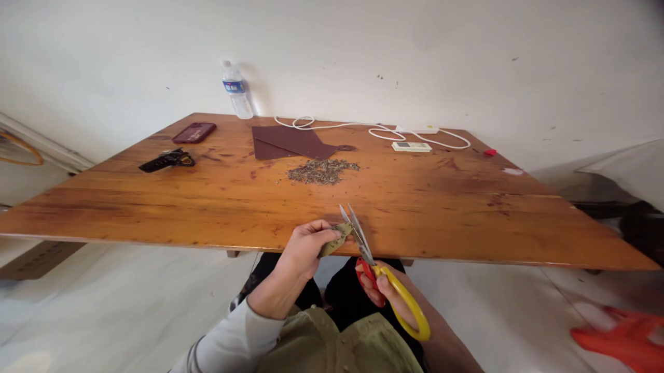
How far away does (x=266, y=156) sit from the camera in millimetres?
473

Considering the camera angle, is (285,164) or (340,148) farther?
(340,148)

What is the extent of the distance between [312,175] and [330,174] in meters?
0.047

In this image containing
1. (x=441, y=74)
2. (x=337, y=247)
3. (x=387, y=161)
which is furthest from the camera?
(x=441, y=74)

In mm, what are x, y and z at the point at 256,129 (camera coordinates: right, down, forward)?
(-250, -280, 592)

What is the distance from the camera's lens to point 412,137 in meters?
0.609

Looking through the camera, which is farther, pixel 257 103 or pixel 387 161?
pixel 257 103

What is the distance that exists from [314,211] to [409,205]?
214 mm

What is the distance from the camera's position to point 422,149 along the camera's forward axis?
53.4cm

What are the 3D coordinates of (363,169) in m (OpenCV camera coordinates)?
(0.106, -0.064, 0.456)

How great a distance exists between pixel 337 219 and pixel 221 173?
0.329 meters

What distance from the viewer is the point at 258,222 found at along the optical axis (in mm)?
314

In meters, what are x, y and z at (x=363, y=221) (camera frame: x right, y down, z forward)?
(0.076, 0.093, 0.329)

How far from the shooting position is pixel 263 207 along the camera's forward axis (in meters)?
0.339

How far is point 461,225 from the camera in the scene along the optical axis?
33.5 cm

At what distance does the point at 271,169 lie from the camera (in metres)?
0.433

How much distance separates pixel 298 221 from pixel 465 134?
797 millimetres

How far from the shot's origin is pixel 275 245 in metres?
0.283

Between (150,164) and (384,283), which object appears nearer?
(384,283)

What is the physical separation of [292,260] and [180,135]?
622 mm

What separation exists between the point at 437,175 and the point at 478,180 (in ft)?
0.362

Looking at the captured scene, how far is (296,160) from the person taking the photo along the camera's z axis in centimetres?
47.0

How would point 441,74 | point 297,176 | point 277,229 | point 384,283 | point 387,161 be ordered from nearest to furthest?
point 384,283 < point 277,229 < point 297,176 < point 387,161 < point 441,74
